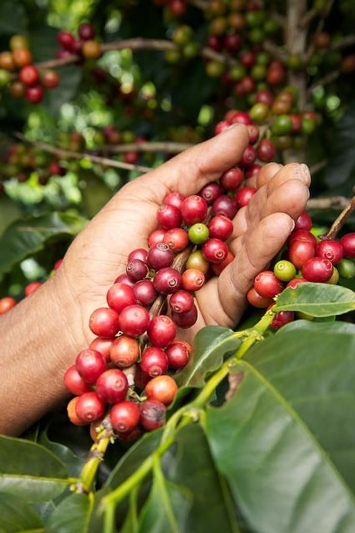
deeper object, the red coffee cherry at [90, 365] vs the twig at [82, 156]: The twig.
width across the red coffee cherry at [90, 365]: 1.4 cm.
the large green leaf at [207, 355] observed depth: 34.4 cm.
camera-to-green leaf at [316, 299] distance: 34.6 cm.
